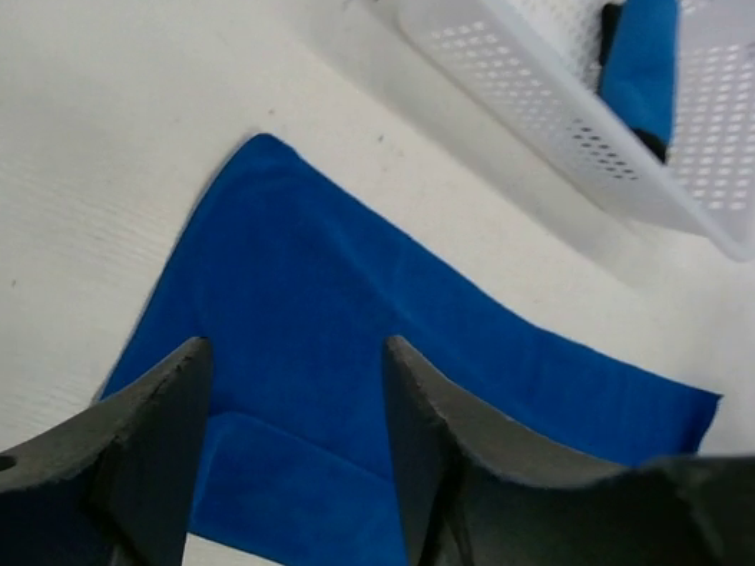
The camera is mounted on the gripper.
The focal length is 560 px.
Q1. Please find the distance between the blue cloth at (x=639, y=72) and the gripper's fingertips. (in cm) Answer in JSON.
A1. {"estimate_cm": 41.5}

